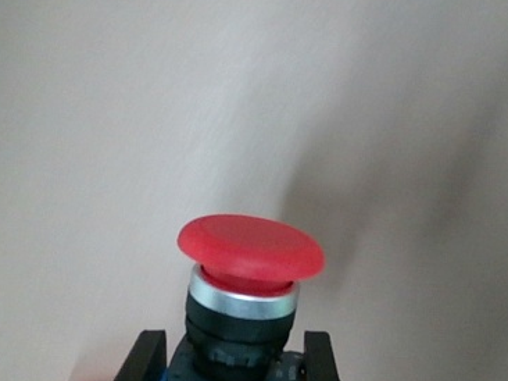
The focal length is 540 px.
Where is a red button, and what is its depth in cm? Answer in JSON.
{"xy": [249, 255], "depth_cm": 13.0}
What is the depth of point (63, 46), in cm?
26.7
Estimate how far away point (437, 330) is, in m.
0.269
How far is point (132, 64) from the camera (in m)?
0.266
